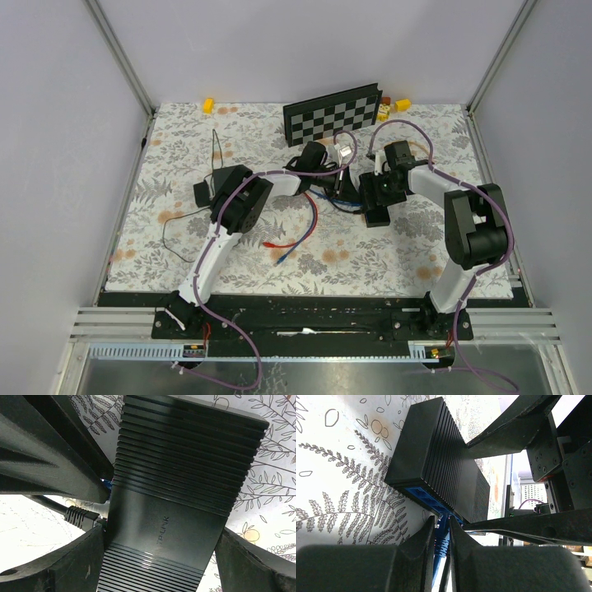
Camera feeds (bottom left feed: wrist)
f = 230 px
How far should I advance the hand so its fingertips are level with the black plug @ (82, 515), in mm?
10 mm.
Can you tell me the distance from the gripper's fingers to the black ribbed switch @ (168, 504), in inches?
1.3 in.
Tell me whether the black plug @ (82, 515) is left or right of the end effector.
Left.
